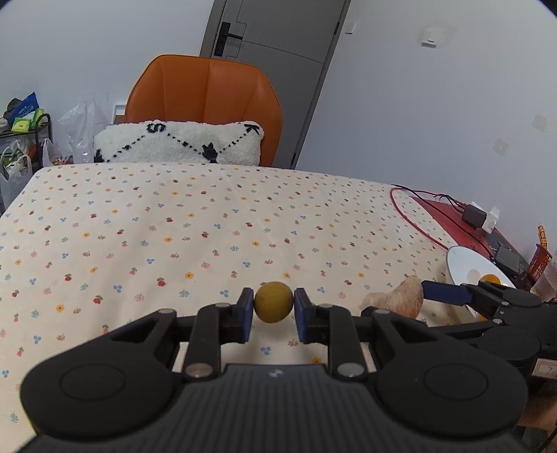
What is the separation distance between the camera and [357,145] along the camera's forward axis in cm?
136.8

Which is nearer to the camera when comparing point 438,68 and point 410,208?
point 410,208

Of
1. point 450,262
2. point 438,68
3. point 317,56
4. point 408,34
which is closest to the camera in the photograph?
point 450,262

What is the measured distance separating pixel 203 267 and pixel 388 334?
17.4 cm

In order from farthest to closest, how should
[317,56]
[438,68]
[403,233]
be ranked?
[317,56], [438,68], [403,233]

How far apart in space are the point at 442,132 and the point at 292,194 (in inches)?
35.60

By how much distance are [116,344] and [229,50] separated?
1.720 meters

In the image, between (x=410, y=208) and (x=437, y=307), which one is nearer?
(x=437, y=307)

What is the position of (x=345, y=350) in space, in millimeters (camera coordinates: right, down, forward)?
(21, 35, 69)

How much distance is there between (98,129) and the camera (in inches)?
44.93

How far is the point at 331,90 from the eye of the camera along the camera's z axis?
1541 mm

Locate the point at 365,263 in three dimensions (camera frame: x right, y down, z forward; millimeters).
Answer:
(105, 36, 289)

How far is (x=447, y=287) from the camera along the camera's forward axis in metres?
0.204

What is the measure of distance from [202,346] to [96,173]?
1.084 ft

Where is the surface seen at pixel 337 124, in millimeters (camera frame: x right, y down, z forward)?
(395, -693, 1522)

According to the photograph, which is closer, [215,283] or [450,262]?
[215,283]

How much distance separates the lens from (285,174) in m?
0.426

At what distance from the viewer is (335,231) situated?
324 mm

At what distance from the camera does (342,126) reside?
1478mm

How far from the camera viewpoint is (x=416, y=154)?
1003mm

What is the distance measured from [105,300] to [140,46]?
1640mm

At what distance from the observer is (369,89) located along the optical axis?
123.1cm

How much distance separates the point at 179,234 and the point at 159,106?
0.558 meters
